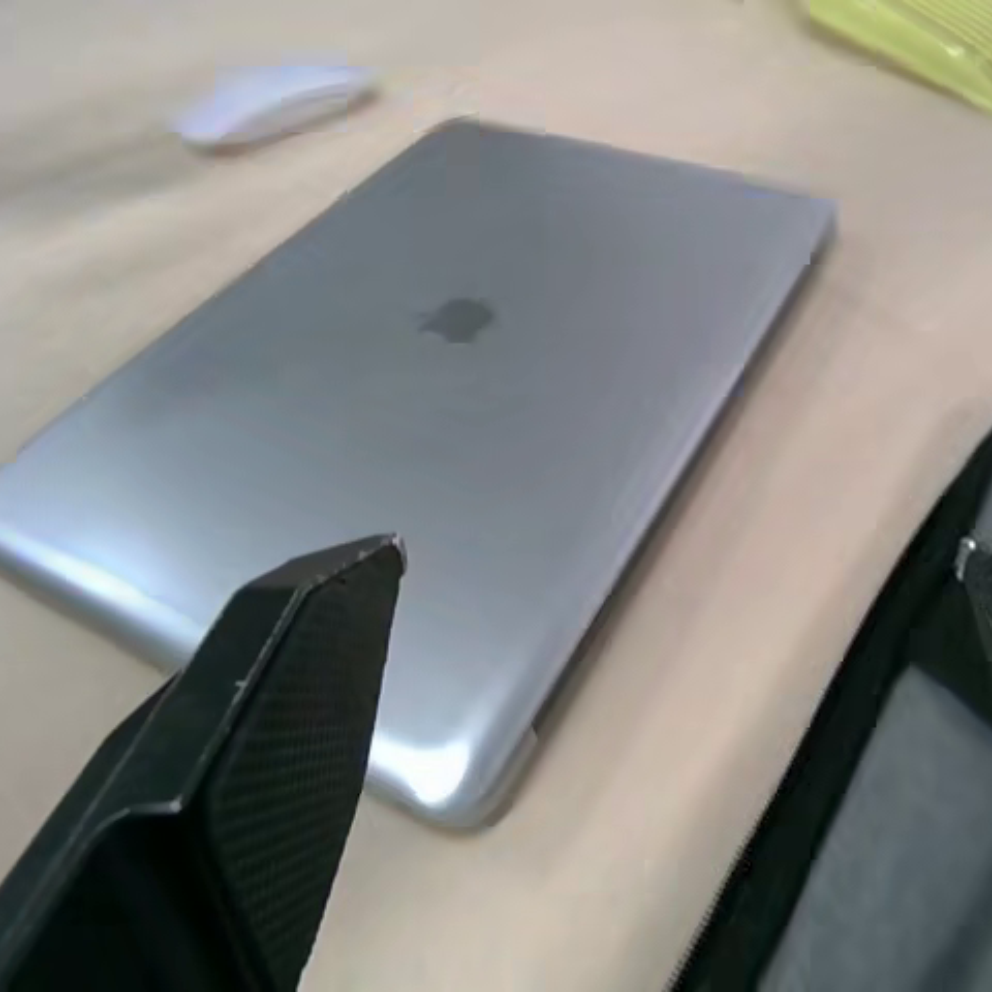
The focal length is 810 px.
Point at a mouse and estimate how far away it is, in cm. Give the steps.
Pixel: (273, 100)
Edge pixels: (175, 132), (363, 69)
Size in pixels = √((363 - 175)² + (132 - 69)²) = 198 px
True size ≈ 11.2 cm
Distance from the camera = focal length × true size / size in pixels = 810 × 11.2 / 198 = 45.8 cm
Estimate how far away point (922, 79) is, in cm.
47.9
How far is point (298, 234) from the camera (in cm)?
33.9
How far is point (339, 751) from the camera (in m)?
0.081
